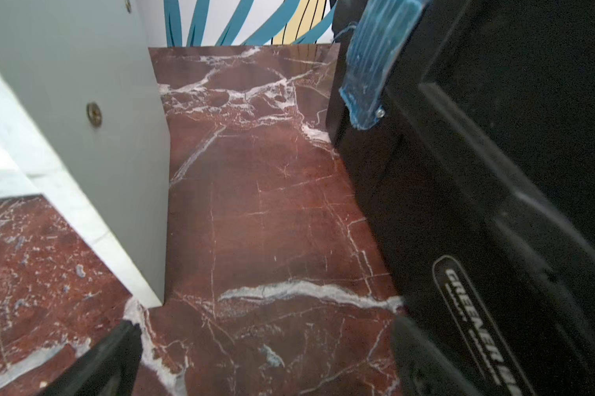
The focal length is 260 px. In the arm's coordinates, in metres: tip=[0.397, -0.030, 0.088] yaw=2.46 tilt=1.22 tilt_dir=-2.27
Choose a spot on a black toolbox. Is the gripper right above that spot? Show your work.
Black toolbox: at (497, 170)
Where the gripper would land: (259, 371)
Offset right in the picture ≈ 0.080 m
Offset up in the picture ≈ 0.040 m
Picture right, in the arm's axes = (cos(yaw), sin(yaw)) = (cos(2.46), sin(2.46)) = (-0.777, 0.630)
Picture up, in the arm's axes = (-sin(yaw), cos(yaw)) = (-0.630, -0.777)
Move = offset right · picture right + offset up · picture up = 0.080 · (-0.777, 0.630) + 0.040 · (-0.630, -0.777) = (-0.087, 0.019) m
Goal = tip + move = (0.397, -0.030) + (-0.087, 0.019) = (0.310, -0.011) m
Distance to move = √((-0.087)² + 0.019²) = 0.089 m
Lined up (within 0.02 m)? 0.089 ≥ 0.02, so no
